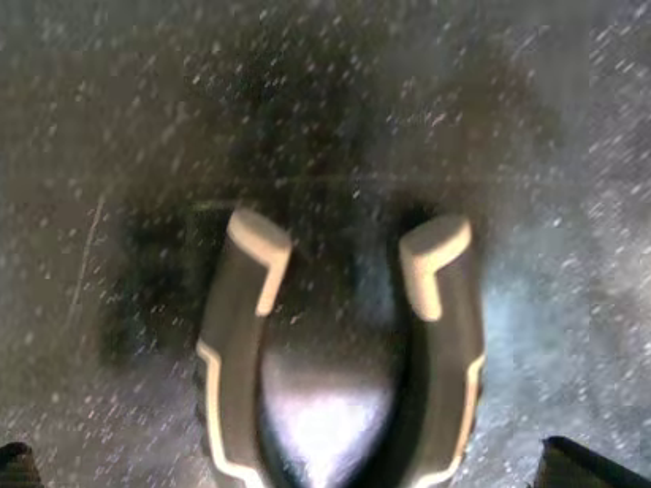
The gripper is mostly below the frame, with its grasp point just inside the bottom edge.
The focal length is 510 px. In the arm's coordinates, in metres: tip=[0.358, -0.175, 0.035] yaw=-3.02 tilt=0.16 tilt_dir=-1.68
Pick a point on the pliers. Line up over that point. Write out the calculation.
Pliers: pixel (227, 381)
Where the gripper would land: (274, 416)
Error right in the image ≈ -0.010 m
Error up in the image ≈ 0.015 m
Image right, in the arm's axes = (cos(yaw), sin(yaw)) = (cos(-3.02), sin(-3.02)) = (-0.993, -0.121)
Image up, in the arm's axes = (-sin(yaw), cos(yaw)) = (0.121, -0.993)
Move = error right * image right + error up * image up = -0.010 * (-0.993, -0.121) + 0.015 * (0.121, -0.993) = (0.012, -0.014) m
Goal = tip + move = (0.358, -0.175) + (0.012, -0.014) = (0.370, -0.189) m
Length of the move = sqrt(0.012^2 + (-0.014)^2) = 0.018 m
Lined up before moving (within 0.02 m)? 0.018 < 0.02, so yes
